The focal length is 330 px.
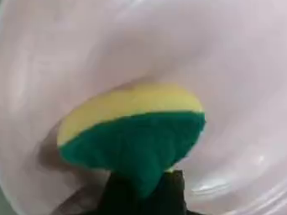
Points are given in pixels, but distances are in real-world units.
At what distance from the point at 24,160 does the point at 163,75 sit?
2.93 inches

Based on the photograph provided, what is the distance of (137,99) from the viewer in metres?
0.15

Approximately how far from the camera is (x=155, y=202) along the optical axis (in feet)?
0.40

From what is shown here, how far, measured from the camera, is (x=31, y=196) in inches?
6.05

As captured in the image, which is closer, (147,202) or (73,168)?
(147,202)

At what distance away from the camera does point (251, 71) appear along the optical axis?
16.3 cm

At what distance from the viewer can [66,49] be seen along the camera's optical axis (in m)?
0.15

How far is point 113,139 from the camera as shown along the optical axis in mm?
145

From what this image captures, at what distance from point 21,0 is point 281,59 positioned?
0.12m

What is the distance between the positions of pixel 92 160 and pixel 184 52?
0.07m

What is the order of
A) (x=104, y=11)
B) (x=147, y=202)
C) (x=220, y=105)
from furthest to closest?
1. (x=220, y=105)
2. (x=104, y=11)
3. (x=147, y=202)

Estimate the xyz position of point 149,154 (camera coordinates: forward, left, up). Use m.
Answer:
(0.140, -0.003, -0.020)

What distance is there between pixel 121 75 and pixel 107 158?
4.0 cm

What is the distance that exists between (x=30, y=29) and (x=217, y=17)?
0.08 metres

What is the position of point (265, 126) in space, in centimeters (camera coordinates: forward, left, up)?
(17.4, -6.7, -1.0)

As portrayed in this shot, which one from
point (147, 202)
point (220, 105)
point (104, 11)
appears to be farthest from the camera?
point (220, 105)

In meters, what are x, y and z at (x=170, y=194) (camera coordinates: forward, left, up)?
(0.126, -0.011, -0.033)

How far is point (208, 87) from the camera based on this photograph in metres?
0.16

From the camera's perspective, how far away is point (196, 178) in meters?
0.18

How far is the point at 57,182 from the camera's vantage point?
16.0cm

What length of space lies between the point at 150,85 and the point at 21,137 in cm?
6.2

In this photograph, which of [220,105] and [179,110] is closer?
[179,110]
